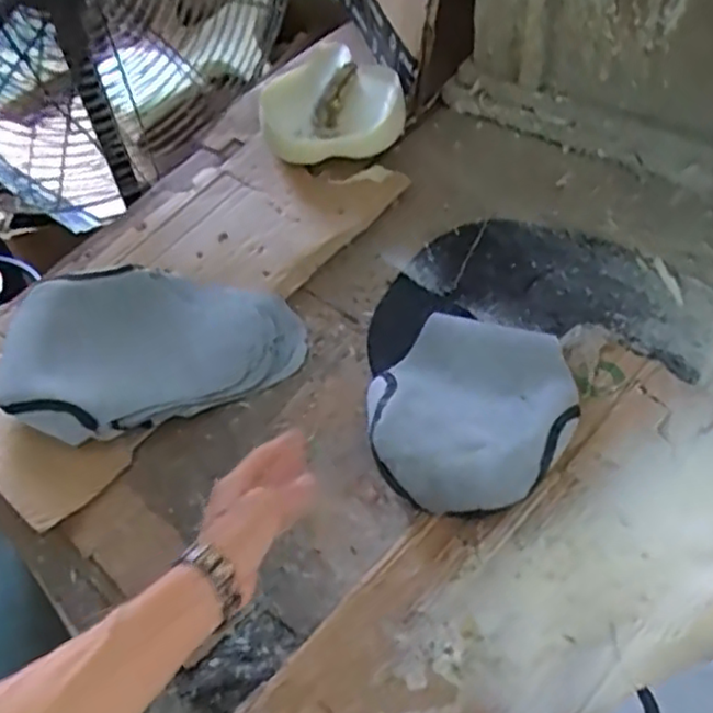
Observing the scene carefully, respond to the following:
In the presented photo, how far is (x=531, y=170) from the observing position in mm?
1013

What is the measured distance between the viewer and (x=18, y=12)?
3.169 feet

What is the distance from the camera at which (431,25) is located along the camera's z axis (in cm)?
99.8

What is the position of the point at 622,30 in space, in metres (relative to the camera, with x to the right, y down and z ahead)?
(0.324, -0.397, 0.926)

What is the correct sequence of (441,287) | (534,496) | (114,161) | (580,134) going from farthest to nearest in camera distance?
1. (114,161)
2. (580,134)
3. (441,287)
4. (534,496)

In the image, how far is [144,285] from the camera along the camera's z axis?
2.978ft

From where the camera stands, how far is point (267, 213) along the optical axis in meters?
0.985

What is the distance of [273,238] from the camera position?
955 millimetres

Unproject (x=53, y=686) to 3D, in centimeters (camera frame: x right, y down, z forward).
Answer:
(-17.0, 18.5, 42.7)

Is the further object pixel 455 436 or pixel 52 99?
pixel 52 99

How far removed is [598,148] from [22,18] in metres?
0.773

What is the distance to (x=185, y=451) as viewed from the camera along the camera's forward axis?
0.803 meters

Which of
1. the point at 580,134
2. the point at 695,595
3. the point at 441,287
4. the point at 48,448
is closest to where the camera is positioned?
the point at 695,595

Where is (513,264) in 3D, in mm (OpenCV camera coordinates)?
(190, -111, 920)

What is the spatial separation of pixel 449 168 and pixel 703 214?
32.6 cm

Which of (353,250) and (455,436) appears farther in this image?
(353,250)

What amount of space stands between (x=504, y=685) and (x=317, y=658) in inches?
6.29

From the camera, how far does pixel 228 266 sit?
94.3cm

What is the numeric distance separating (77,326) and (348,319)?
312 millimetres

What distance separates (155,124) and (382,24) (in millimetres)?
431

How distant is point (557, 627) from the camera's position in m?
0.654

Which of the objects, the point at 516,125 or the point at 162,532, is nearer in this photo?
the point at 162,532

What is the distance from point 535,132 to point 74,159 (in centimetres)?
67.5
